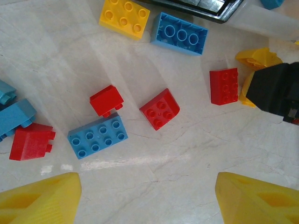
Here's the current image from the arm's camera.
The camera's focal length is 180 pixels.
camera range to the blue brick at (179, 34) (mm):
219
pixel (296, 152)/pixel (281, 68) farther from lens:
pixel (296, 152)
the yellow brick at (125, 17) z distance from camera (mm):
190
camera range to pixel (297, 114) (mm):
189
closest to lens, pixel (146, 90) or pixel (72, 186):
pixel (72, 186)
